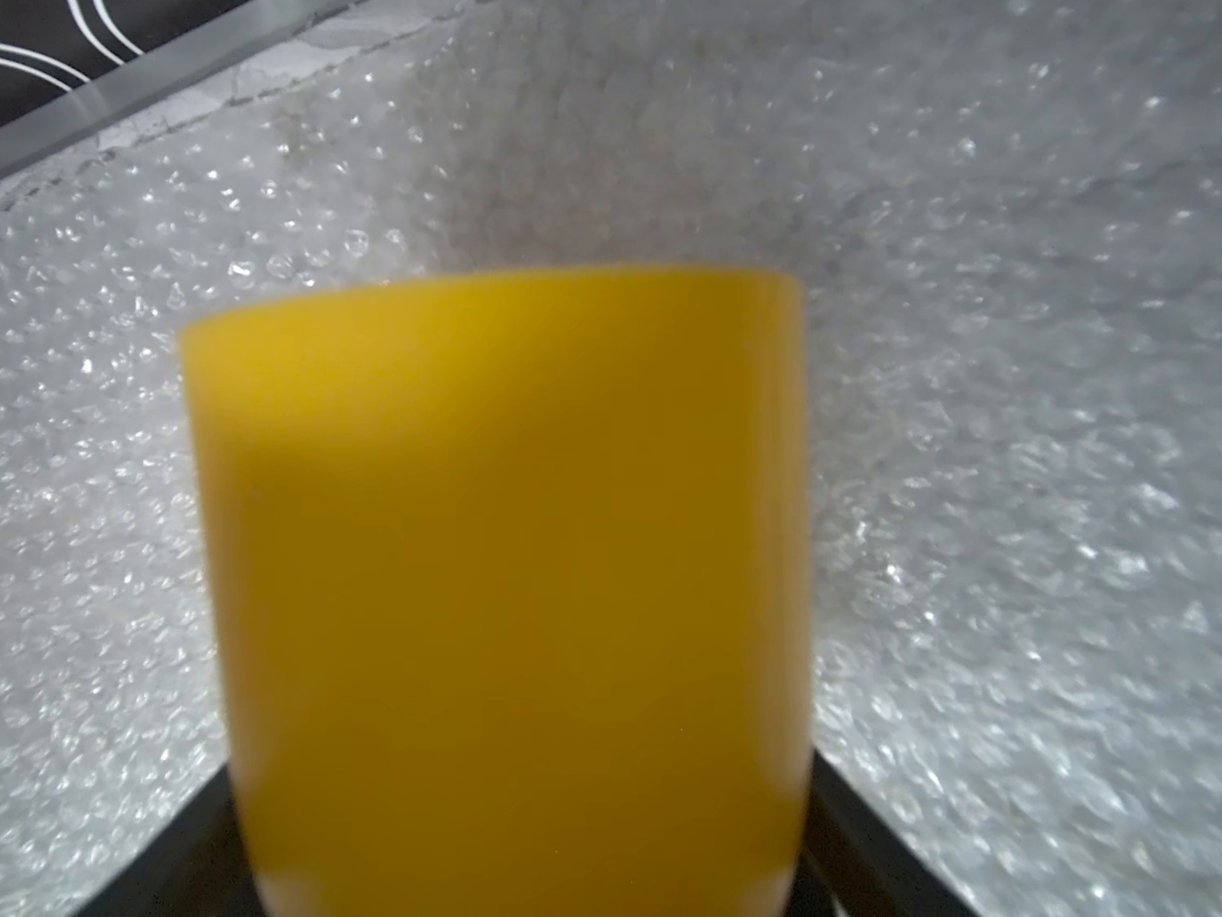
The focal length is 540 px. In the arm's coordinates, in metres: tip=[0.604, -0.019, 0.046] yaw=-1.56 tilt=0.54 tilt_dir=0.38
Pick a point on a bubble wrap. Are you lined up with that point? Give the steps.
Bubble wrap: at (1020, 140)
Spot straight below the gripper: (570, 672)
Error right in the picture: about 0.085 m
Error up in the picture: about 0.101 m
Picture right, in the arm's axes = (cos(yaw), sin(yaw)) = (cos(-1.56), sin(-1.56)) = (0.011, -1.000)
Picture up, in the arm's axes = (-sin(yaw), cos(yaw)) = (1.000, 0.011)
Move = error right * picture right + error up * picture up = 0.085 * (0.011, -1.000) + 0.101 * (1.000, 0.011) = (0.102, -0.084) m
Goal = tip + move = (0.604, -0.019) + (0.102, -0.084) = (0.706, -0.103) m
Length of the move = sqrt(0.102^2 + (-0.084)^2) = 0.132 m
Lined up (within 0.02 m)? 0.132 >= 0.02, so no
